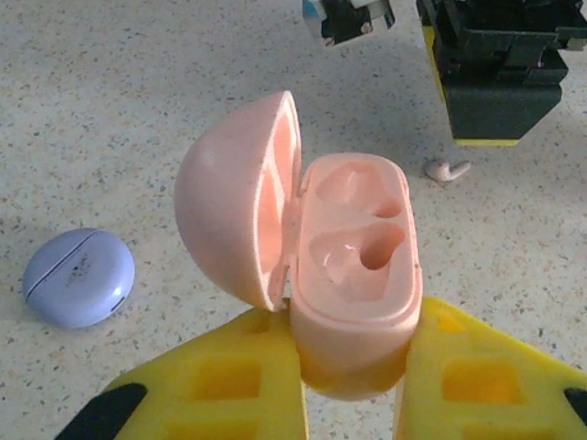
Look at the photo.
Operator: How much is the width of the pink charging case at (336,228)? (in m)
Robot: 0.044 metres.
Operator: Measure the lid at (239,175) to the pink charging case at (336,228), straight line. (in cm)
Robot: 2.2 centimetres.
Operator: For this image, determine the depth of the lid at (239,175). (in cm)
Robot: 7.1 centimetres.
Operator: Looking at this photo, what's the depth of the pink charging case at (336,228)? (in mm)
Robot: 85 millimetres.
